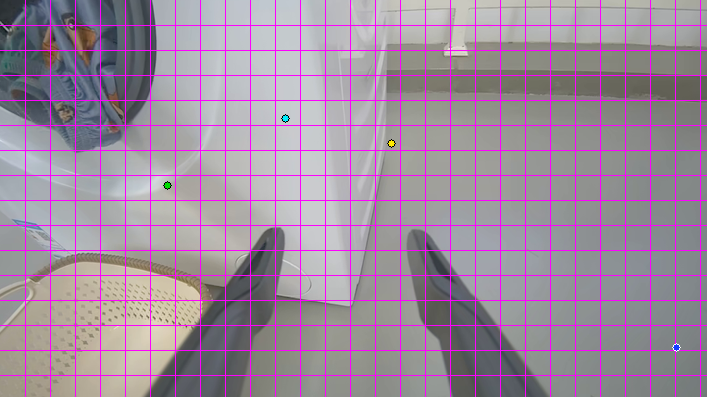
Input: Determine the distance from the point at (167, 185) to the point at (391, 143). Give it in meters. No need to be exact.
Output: I'd say 0.52 m.
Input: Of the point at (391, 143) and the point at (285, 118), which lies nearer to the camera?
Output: The point at (285, 118), by the look of it.
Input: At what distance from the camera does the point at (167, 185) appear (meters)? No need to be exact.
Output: It's 0.32 m away.
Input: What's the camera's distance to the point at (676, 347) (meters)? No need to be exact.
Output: I'd say 0.39 m.
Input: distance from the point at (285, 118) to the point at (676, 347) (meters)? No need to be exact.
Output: ~0.55 m
